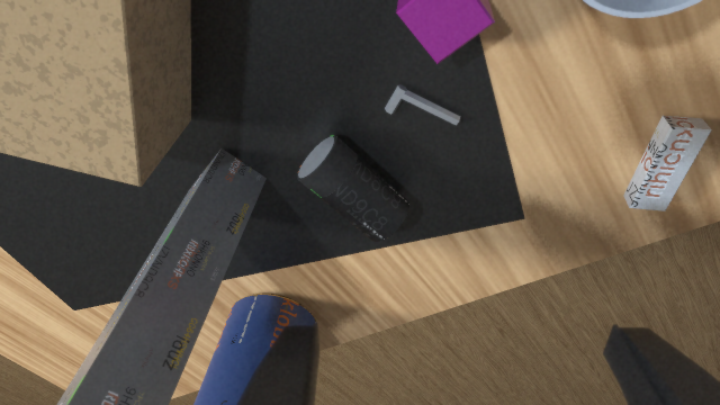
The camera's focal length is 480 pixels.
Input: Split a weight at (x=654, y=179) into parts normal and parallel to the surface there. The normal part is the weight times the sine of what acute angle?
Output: 89 deg
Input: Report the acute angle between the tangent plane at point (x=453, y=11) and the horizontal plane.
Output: 0 deg
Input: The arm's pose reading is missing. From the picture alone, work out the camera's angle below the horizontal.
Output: 50 deg
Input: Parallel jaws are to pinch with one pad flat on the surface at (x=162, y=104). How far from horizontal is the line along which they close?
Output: 0 deg
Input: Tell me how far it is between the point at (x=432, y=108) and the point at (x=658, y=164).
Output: 5 inches
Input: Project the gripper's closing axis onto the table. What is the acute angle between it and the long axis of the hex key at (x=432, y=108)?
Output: 26 deg
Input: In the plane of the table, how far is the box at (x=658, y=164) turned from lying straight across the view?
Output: 89 deg
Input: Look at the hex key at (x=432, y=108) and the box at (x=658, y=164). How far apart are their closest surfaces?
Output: 4 inches
